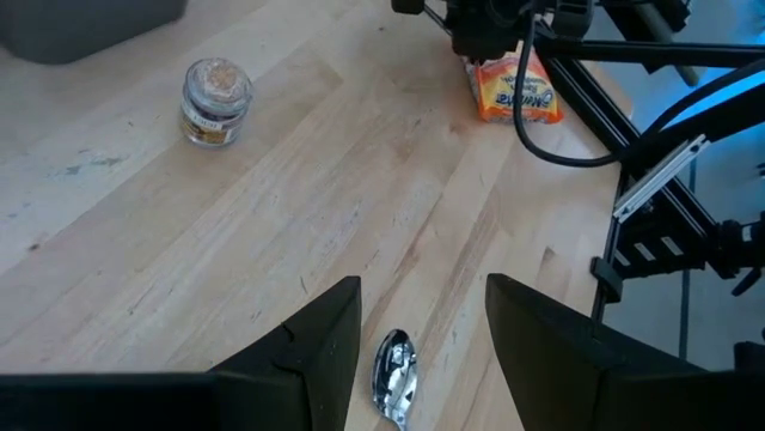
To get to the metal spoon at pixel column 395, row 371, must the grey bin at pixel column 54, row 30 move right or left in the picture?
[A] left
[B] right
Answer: B
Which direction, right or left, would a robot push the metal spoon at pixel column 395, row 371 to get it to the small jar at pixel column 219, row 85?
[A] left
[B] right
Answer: A
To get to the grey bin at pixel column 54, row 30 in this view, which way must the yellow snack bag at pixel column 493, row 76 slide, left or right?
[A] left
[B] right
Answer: A
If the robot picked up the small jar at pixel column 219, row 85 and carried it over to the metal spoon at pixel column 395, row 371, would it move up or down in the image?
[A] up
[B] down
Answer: B
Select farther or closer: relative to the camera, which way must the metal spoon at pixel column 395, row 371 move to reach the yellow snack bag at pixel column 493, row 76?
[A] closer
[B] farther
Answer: B
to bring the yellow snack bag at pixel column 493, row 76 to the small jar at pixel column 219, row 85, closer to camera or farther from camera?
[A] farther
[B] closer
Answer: B
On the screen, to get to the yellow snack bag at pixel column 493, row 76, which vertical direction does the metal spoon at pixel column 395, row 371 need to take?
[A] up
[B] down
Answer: A
